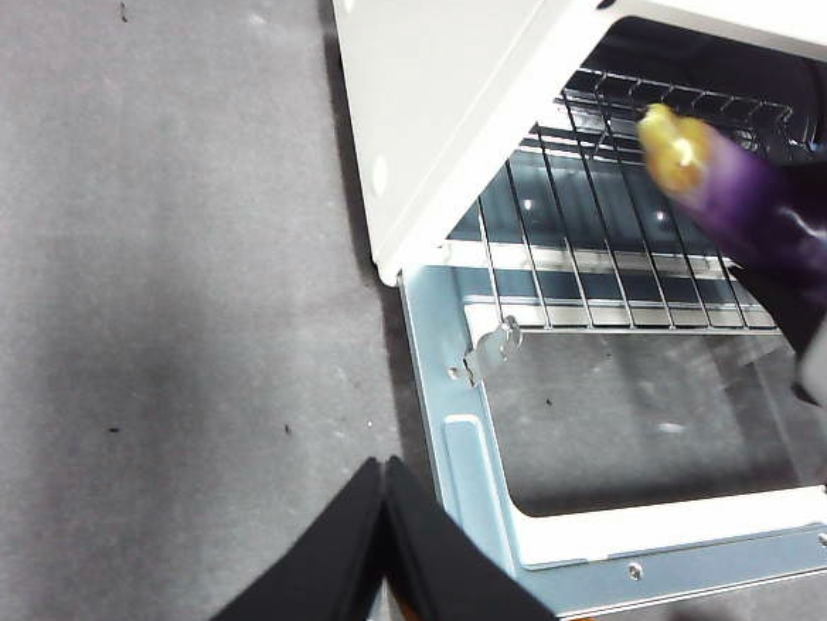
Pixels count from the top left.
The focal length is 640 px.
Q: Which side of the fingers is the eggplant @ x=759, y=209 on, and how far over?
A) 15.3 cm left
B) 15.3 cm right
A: B
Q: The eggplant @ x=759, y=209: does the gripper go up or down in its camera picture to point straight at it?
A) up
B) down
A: A
